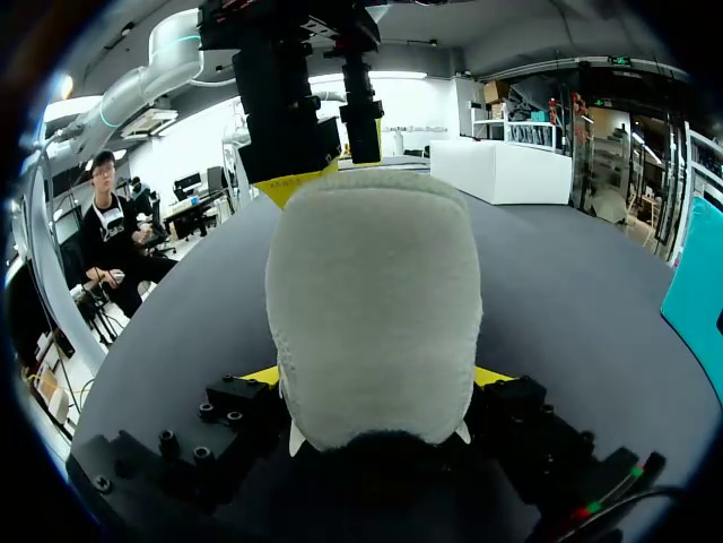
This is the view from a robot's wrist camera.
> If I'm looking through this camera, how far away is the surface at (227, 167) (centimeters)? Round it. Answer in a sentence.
The surface at (227, 167) appears at a camera distance of 161 cm.
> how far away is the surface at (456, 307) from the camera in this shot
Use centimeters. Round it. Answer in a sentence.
The surface at (456, 307) sits 6 cm from the camera.
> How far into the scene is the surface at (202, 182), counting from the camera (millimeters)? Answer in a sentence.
In camera coordinates, the surface at (202, 182) has a depth of 3824 mm.
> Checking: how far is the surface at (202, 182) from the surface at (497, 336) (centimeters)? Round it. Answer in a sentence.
distance from the surface at (202, 182) to the surface at (497, 336) is roughly 576 cm
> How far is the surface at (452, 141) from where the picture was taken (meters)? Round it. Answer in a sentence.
Relative to the camera, the surface at (452, 141) sits at a depth of 0.57 m.
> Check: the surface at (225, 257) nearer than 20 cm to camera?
No.
